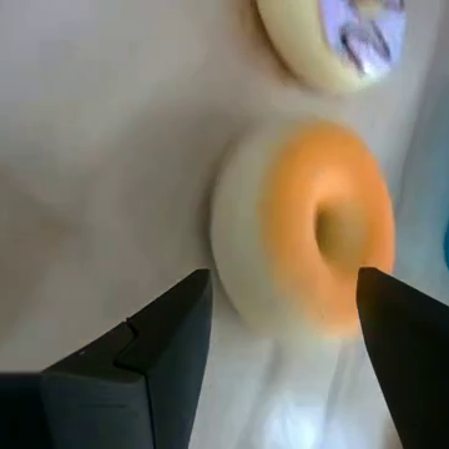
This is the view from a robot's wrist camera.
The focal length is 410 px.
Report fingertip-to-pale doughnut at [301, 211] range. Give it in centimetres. 3 centimetres.
